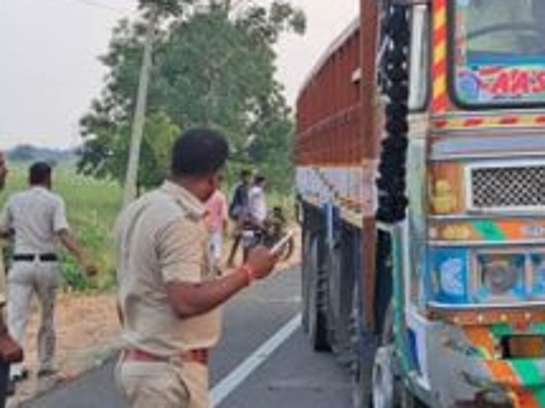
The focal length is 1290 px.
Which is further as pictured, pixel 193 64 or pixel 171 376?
pixel 193 64

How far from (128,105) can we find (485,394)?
39.6 m

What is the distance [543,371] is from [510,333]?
0.20m

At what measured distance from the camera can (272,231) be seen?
63.8 feet

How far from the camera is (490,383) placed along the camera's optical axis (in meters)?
5.12

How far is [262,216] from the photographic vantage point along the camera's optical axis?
2041 cm

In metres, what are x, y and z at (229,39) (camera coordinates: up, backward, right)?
(5.70, -44.57, -1.49)

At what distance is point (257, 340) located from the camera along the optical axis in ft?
43.3

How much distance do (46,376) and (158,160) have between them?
24122mm

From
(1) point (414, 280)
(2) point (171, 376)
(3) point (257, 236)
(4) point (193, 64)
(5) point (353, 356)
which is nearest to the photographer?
(2) point (171, 376)

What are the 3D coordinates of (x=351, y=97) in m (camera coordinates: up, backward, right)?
(0.69, -8.38, 0.51)

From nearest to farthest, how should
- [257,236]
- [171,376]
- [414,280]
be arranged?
[171,376] → [414,280] → [257,236]

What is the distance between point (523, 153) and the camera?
5161mm

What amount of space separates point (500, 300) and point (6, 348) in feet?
8.20

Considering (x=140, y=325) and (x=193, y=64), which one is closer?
(x=140, y=325)

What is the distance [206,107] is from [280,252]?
130 ft

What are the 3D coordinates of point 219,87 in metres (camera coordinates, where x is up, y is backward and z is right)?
(3.99, -44.10, -1.82)

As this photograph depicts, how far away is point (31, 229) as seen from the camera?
1020cm

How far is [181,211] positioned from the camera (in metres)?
4.46

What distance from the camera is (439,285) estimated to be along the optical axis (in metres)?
5.13

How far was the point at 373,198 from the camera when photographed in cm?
697

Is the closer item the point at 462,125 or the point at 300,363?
the point at 462,125

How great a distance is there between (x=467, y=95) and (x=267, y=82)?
4099cm
